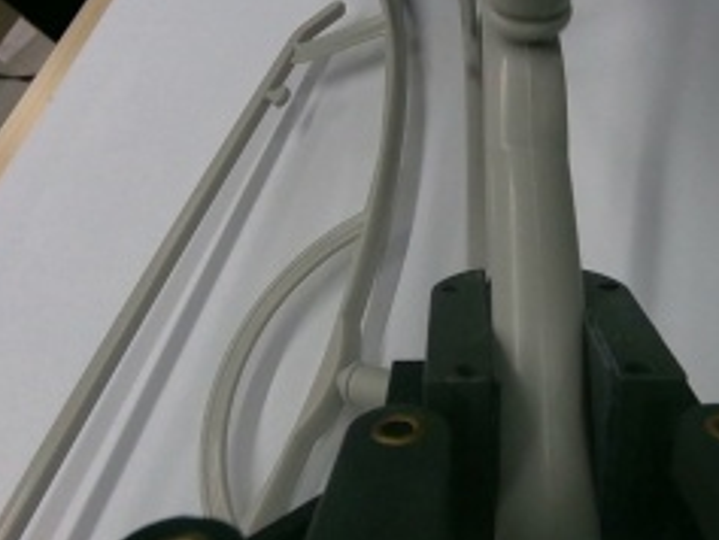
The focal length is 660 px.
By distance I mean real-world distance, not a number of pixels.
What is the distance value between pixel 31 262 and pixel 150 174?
7.7 cm

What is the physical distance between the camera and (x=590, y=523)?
7.5cm

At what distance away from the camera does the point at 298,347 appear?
239mm

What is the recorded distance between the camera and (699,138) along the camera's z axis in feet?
0.636

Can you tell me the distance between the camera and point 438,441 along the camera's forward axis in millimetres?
69

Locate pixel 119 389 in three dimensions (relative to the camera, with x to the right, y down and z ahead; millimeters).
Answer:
(-93, 47, 277)

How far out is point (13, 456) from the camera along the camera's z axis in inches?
11.46

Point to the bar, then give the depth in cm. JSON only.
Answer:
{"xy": [532, 189], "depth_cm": 9.6}

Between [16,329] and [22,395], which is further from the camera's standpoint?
[16,329]

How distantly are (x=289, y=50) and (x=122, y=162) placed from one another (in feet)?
0.381

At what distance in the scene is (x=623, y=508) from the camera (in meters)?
0.074

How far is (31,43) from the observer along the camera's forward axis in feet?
5.596

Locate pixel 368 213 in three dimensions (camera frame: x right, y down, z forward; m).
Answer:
(0.004, -0.020, 0.235)

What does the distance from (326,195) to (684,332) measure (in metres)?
0.153

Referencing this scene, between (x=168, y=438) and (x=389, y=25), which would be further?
(x=389, y=25)

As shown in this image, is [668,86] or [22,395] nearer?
[668,86]

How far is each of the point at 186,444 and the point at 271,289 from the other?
0.062 meters

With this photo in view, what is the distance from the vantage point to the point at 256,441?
0.745ft
